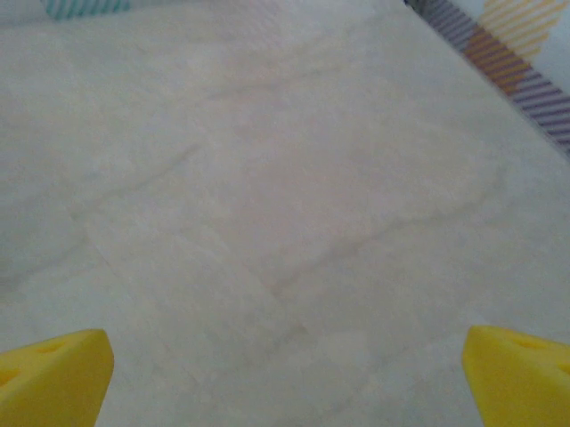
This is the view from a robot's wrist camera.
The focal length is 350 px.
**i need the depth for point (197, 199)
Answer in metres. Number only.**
0.225

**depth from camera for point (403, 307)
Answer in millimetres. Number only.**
178

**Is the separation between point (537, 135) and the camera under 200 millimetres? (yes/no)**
no

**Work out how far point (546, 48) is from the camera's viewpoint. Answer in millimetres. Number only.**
311

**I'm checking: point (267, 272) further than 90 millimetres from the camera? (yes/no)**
yes

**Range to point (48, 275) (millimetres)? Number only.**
196

